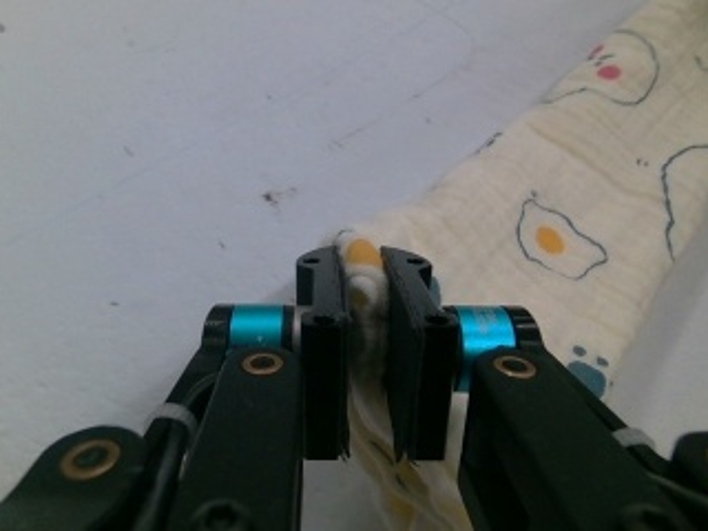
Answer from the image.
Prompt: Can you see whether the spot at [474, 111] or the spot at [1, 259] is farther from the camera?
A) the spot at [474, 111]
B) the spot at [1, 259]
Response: A

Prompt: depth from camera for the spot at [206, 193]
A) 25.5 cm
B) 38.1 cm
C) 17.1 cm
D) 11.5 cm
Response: C

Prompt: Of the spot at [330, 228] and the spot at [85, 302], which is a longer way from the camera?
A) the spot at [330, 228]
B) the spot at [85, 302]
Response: A

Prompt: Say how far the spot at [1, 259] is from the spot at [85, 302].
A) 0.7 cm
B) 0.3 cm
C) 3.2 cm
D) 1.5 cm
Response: C

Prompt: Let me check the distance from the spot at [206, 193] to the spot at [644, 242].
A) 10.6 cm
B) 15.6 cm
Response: B

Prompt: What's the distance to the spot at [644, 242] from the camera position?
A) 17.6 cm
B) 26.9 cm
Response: A

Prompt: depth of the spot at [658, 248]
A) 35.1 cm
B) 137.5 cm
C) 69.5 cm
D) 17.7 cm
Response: D

